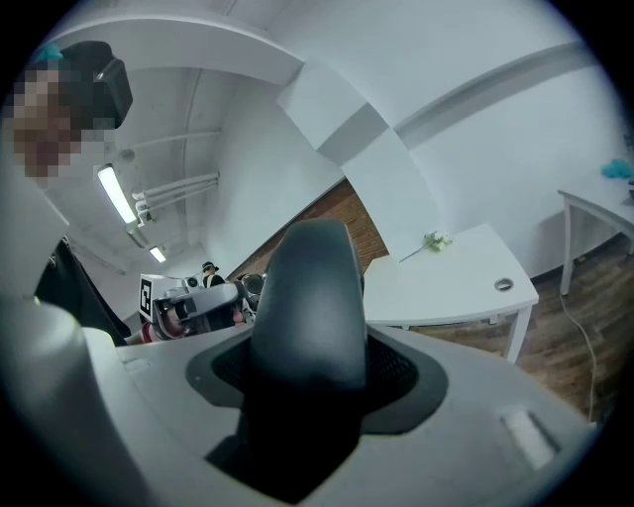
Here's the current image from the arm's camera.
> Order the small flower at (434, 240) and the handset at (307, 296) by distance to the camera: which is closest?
handset
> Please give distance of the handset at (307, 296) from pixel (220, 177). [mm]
2626
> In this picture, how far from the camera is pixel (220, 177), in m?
1.935
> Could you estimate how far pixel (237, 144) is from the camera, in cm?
142.9
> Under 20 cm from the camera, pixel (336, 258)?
yes
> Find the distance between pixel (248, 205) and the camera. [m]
1.821
